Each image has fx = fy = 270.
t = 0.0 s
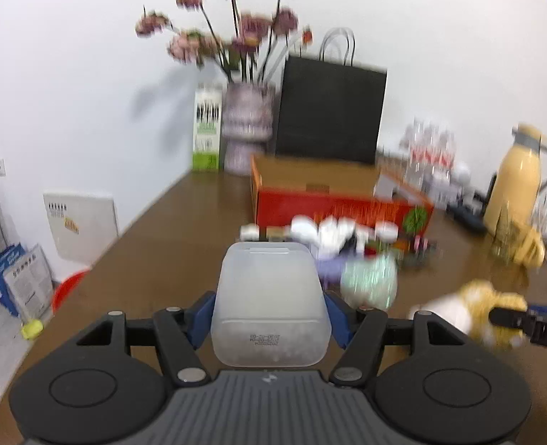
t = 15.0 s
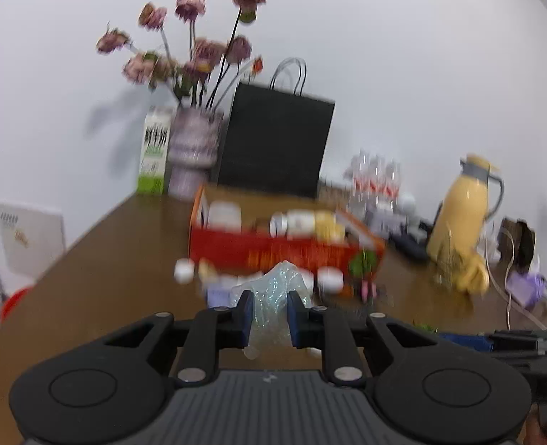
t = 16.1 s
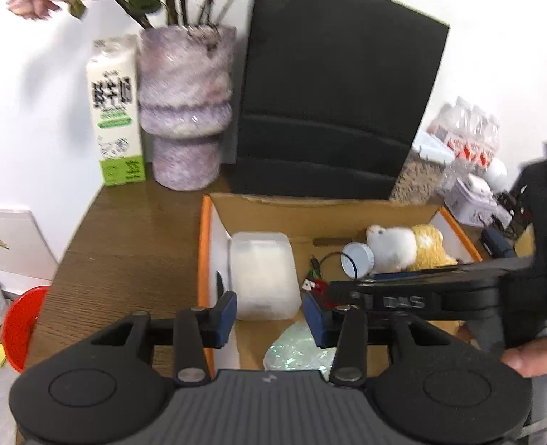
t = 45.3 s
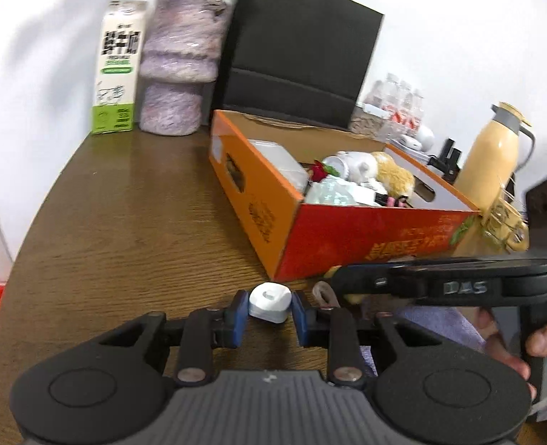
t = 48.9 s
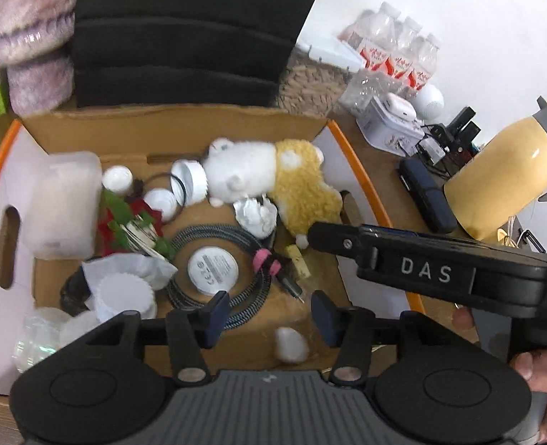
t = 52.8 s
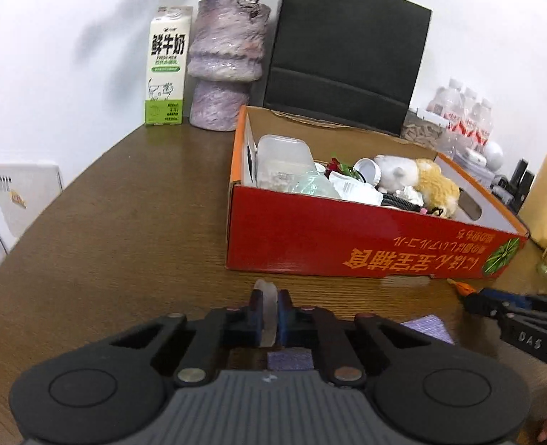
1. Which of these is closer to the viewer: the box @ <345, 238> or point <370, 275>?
From the camera's viewpoint, the closer of the box @ <345, 238> and point <370, 275> is the box @ <345, 238>.
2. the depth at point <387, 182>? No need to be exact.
The image puts point <387, 182> at a depth of 33 cm.
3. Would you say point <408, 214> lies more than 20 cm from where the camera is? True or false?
false
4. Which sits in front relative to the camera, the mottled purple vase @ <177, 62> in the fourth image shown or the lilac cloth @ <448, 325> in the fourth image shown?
Of the mottled purple vase @ <177, 62> in the fourth image shown and the lilac cloth @ <448, 325> in the fourth image shown, the shallower in depth is the lilac cloth.
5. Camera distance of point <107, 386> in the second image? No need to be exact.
The distance between the lens and point <107, 386> in the second image is 5 cm.
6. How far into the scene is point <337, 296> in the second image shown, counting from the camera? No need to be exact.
Seen from the camera, point <337, 296> in the second image shown lies at a depth of 39 cm.
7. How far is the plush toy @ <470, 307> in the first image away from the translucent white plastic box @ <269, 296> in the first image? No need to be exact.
Measured point to point, the plush toy @ <470, 307> in the first image and the translucent white plastic box @ <269, 296> in the first image are 22 cm apart.
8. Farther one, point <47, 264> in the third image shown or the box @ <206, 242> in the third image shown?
Comparing the box @ <206, 242> in the third image shown and point <47, 264> in the third image shown, the more distant object is point <47, 264> in the third image shown.
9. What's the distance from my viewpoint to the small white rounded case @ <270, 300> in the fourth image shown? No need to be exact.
The small white rounded case @ <270, 300> in the fourth image shown has a depth from the camera of 15 cm.
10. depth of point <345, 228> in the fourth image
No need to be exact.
The estimated depth of point <345, 228> in the fourth image from the camera is 18 cm.
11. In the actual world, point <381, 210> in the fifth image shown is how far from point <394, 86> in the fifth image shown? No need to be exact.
Taking depth into account, point <381, 210> in the fifth image shown and point <394, 86> in the fifth image shown are 31 cm apart.
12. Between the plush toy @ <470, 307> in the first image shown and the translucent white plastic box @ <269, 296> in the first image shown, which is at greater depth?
In terms of distance to the camera, between the plush toy @ <470, 307> in the first image shown and the translucent white plastic box @ <269, 296> in the first image shown the larger belongs to the plush toy.
